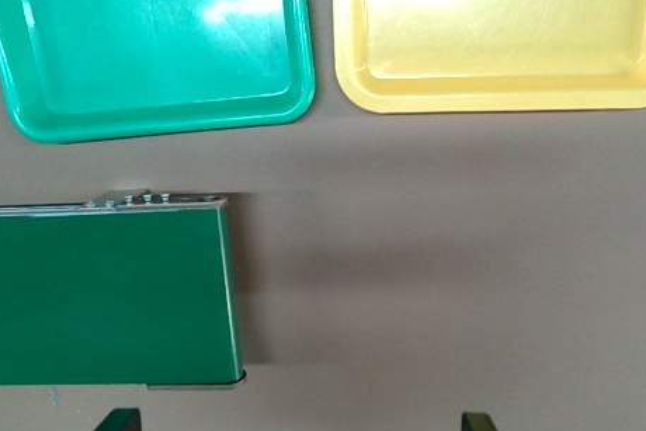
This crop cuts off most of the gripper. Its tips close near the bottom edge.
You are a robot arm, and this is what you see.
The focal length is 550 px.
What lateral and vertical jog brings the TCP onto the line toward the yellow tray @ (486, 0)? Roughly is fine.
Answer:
Right 125 mm and up 205 mm.
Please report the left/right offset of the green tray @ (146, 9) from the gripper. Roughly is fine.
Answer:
Left 143 mm.
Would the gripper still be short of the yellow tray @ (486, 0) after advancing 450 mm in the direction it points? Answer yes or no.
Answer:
No.
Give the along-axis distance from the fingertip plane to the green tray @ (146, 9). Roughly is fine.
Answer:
Approximately 296 mm.
